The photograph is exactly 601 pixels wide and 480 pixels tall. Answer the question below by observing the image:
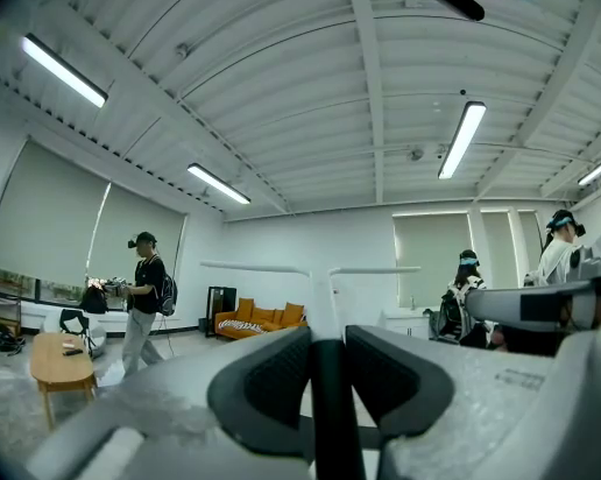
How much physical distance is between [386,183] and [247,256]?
3063 millimetres

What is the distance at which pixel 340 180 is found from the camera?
2.564m

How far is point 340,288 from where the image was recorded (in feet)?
9.365

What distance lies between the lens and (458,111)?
1042 millimetres

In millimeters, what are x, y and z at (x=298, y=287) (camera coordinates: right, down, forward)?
(-40, 863, 3152)

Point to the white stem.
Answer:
(319,290)

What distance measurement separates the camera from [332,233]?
124.36 inches

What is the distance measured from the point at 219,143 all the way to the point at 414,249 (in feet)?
10.629

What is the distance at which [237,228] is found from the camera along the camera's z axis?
408.5 cm

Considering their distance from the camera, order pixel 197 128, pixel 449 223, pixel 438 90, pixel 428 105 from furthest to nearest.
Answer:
pixel 449 223, pixel 197 128, pixel 428 105, pixel 438 90

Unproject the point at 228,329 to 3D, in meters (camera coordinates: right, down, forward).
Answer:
(-1.265, 1.535, 2.799)

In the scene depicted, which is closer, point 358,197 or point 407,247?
point 407,247

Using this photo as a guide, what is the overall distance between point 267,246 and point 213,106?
8.686 ft

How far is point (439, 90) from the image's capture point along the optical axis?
0.933 m

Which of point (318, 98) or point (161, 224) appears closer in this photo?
point (318, 98)

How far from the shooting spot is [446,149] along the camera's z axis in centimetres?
152.4

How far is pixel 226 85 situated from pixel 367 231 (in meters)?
2.788

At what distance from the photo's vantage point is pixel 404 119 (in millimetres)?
1336
